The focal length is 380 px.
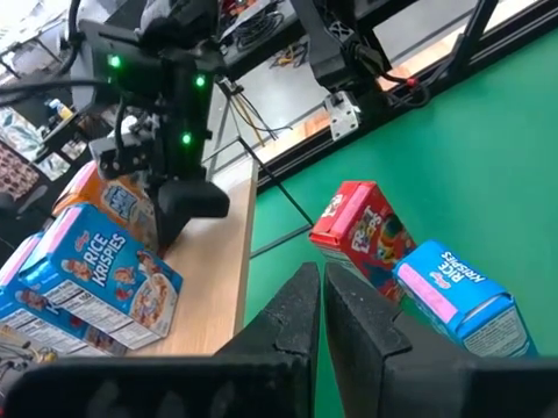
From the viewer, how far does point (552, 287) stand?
0.31 metres

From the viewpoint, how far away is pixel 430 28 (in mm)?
2772

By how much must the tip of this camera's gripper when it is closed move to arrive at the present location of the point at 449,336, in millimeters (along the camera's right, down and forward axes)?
(94, 59, 121)

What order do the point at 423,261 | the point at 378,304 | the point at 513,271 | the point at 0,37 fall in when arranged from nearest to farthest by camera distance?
the point at 378,304 < the point at 423,261 < the point at 513,271 < the point at 0,37

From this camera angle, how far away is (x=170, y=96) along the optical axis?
0.37 m

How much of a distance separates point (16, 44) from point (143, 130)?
17.676 ft

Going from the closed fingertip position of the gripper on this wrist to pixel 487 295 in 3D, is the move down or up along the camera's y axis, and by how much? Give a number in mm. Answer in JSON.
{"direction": "down", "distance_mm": 31}

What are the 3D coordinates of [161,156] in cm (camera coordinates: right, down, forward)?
(-12.0, -5.4, 38.5)

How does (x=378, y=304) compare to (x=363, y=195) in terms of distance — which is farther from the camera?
(x=363, y=195)

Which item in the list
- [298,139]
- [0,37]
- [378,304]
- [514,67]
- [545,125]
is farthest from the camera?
[0,37]

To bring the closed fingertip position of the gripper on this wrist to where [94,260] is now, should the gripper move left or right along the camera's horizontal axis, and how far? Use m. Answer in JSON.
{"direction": "left", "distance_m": 0.164}

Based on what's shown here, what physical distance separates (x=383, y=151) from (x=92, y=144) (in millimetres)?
408

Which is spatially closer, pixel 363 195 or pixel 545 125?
pixel 363 195

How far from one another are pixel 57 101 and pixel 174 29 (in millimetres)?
3929

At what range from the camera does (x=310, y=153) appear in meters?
0.69

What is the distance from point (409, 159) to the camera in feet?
1.77

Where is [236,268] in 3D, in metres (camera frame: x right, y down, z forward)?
(-0.039, 0.055, 0.346)

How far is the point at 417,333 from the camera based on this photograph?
0.209ft

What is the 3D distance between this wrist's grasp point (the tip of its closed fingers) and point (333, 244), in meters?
0.23

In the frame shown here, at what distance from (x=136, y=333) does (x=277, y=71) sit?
4.17 metres

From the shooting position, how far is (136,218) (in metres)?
0.45

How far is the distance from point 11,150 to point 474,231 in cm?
562.9

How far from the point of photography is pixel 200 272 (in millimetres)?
378

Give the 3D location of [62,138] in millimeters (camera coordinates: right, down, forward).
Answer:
(-2078, -674, 3635)

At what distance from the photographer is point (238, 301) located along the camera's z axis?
1.038 feet

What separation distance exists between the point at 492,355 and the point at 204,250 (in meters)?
0.28

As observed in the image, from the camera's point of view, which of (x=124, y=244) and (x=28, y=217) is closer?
(x=124, y=244)
